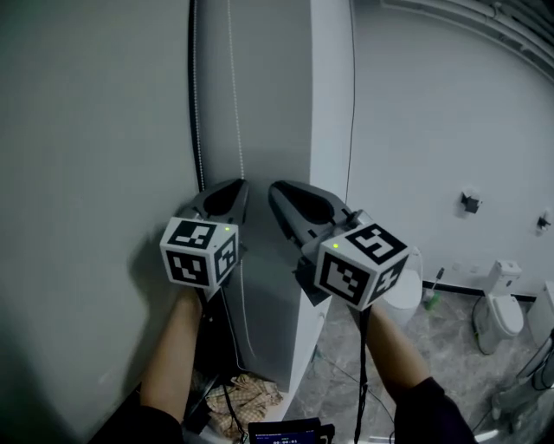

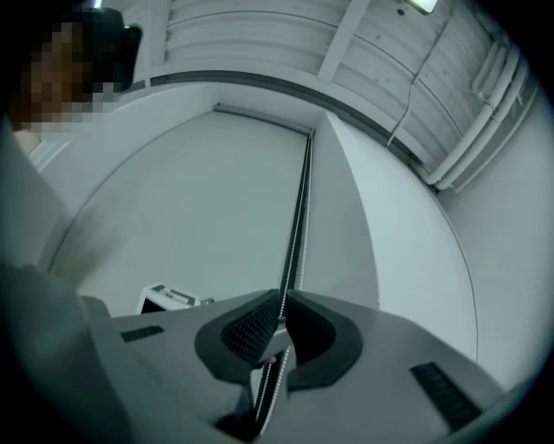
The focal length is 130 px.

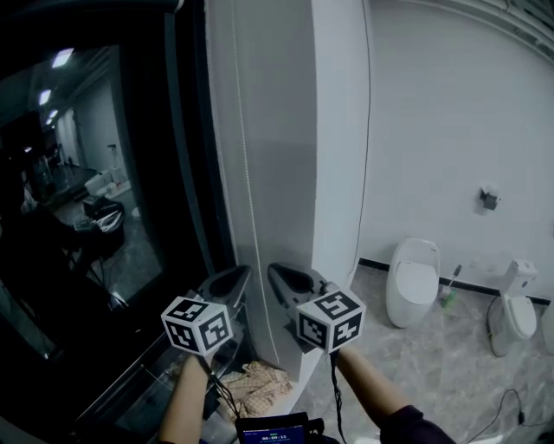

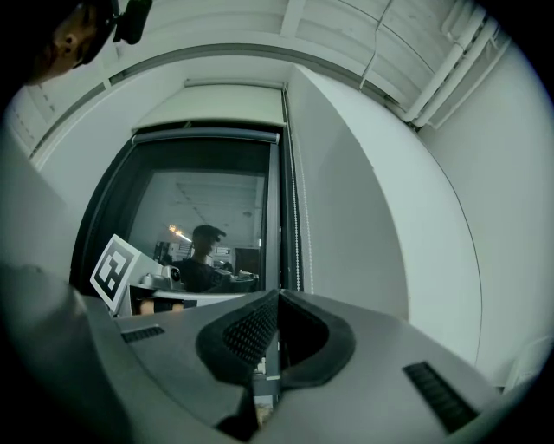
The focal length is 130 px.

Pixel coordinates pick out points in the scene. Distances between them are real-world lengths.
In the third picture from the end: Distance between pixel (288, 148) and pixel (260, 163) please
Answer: They're about 24.7 centimeters apart.
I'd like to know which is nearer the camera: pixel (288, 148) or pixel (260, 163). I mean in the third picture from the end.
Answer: Pixel (260, 163).
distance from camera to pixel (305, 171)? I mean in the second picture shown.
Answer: I'd say 55.3 centimeters.
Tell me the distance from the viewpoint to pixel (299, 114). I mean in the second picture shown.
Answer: Maybe 75.9 centimeters.
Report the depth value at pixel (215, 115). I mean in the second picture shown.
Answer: I'd estimate 68.3 centimeters.
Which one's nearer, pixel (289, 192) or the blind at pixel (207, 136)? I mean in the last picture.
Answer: That's pixel (289, 192).
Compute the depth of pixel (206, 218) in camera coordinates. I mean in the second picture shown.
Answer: 31.5 centimeters from the camera.
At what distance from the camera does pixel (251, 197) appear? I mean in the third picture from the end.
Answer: Its depth is about 39.5 centimeters.
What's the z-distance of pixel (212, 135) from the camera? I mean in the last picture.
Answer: Estimated at 44.2 centimeters.
